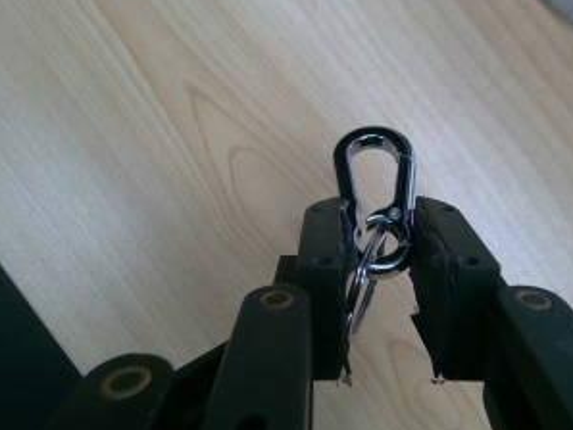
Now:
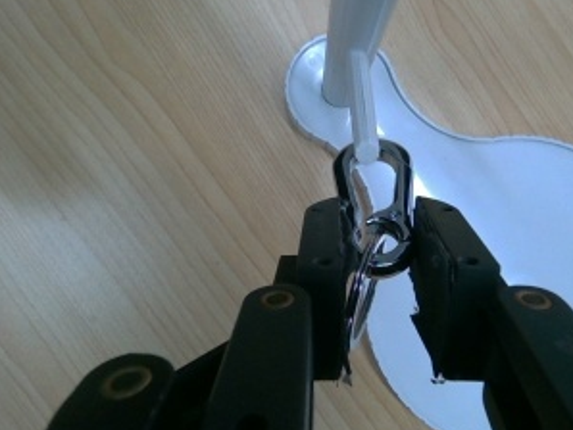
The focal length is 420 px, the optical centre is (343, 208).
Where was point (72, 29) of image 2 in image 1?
out of view
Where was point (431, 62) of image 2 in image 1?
out of view
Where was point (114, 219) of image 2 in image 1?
out of view
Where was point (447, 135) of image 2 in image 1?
out of view
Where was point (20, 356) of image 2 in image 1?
out of view
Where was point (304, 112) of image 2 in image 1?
out of view
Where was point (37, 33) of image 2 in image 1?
out of view
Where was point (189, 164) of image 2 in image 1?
out of view
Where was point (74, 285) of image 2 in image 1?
out of view
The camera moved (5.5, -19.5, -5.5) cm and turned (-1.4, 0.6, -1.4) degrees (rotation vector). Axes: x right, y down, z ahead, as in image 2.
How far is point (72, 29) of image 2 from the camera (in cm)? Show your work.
In image 1: out of view, so can't triangulate
Depth ≈ 22.2 cm
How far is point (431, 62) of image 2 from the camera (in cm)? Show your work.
In image 1: out of view, so can't triangulate
Depth ≈ 23.3 cm
